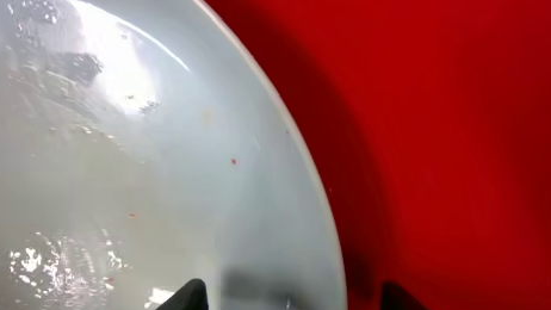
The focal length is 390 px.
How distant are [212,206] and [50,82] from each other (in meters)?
0.06

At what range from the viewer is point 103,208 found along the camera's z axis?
0.367 feet

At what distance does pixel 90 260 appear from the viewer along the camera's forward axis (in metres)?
0.12

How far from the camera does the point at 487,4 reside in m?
0.09

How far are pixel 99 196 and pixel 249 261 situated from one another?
4.7 cm

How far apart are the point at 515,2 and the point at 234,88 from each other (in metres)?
0.07

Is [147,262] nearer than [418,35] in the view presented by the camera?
No

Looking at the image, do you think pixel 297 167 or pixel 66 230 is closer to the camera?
pixel 297 167

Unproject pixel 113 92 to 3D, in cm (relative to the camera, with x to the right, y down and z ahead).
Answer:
(-4.3, -1.7, 10.5)

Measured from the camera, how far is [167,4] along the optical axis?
9.4 cm

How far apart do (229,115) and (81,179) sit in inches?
1.90

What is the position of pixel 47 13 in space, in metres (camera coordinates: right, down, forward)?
(-0.060, -0.037, 0.104)

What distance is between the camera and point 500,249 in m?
0.10

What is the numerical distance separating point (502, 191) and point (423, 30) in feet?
0.15

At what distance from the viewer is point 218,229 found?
107 mm

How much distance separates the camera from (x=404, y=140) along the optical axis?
96 millimetres

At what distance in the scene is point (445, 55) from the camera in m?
0.09

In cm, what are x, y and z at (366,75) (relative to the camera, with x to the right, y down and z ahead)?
(2.3, -1.9, 9.4)

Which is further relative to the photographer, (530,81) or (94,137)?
(94,137)

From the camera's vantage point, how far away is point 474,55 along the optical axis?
0.293 ft

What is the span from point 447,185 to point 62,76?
0.347 ft
